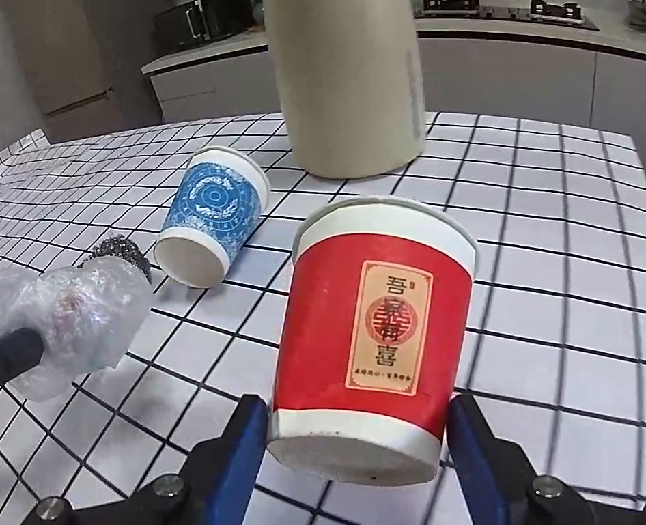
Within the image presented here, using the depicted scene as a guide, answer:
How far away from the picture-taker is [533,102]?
1.301 meters

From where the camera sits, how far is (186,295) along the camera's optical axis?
0.285 meters

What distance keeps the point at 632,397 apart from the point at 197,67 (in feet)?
6.891

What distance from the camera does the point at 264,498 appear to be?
0.165m

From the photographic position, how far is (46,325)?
0.513 feet

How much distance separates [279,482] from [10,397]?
0.234 meters

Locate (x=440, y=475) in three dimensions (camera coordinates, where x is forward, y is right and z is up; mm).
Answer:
(157, 49, -90)

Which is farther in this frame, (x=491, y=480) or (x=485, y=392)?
(x=485, y=392)

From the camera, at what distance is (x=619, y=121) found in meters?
1.172

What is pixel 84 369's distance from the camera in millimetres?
167

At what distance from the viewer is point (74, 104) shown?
79.77 inches

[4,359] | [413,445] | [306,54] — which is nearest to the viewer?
[413,445]

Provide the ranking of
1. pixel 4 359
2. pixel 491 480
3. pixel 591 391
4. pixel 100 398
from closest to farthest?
pixel 491 480 < pixel 4 359 < pixel 591 391 < pixel 100 398

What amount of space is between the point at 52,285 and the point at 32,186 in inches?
24.92

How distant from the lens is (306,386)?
0.108 m

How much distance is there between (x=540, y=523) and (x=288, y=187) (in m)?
0.341

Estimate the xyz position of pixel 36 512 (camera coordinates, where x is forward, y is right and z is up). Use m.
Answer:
(0.058, -0.059, -0.048)

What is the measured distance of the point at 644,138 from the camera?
115.3 centimetres

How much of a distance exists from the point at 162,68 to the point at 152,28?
435 millimetres

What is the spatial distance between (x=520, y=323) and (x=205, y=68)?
6.519ft

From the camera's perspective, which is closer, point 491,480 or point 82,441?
point 491,480

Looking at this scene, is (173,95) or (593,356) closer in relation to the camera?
(593,356)

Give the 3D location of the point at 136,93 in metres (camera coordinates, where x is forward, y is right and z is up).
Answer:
(2.038, -1.043, 0.949)
